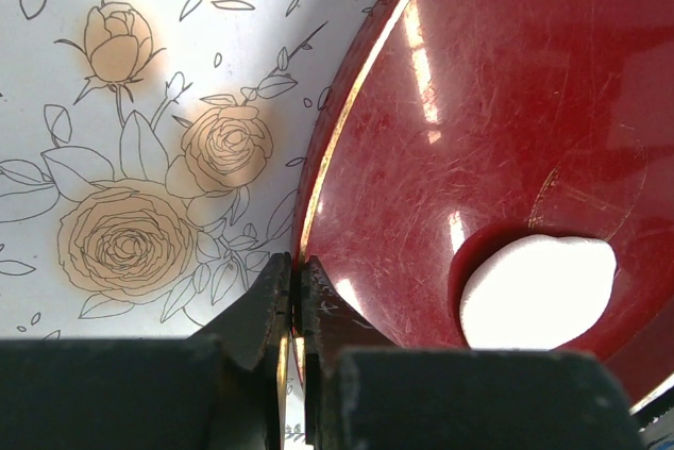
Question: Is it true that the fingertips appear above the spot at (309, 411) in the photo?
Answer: Yes.

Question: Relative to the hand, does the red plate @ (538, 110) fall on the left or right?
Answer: Looks like right.

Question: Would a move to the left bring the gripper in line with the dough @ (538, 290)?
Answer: No

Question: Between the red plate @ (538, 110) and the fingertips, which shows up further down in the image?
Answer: In the image, the fingertips appear further down.

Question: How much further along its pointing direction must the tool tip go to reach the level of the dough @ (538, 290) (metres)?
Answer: 0.021 m ahead.

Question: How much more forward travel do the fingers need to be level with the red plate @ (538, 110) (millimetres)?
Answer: I'd say 53 mm.

